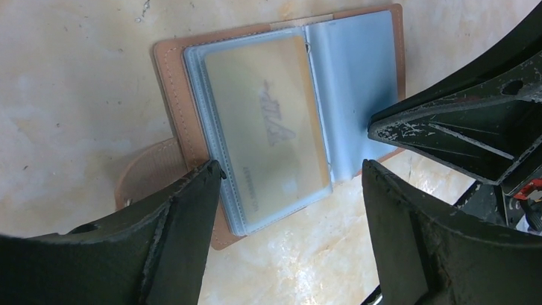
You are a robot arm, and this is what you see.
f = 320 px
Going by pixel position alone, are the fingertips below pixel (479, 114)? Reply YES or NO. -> YES.
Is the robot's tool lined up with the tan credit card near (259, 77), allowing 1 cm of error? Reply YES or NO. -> NO.
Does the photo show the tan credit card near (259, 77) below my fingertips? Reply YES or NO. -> NO.
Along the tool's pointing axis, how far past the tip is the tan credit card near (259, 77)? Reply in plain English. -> In the pointing direction, the distance still to close between the jaws and the tan credit card near (259, 77) is 4.2 cm.
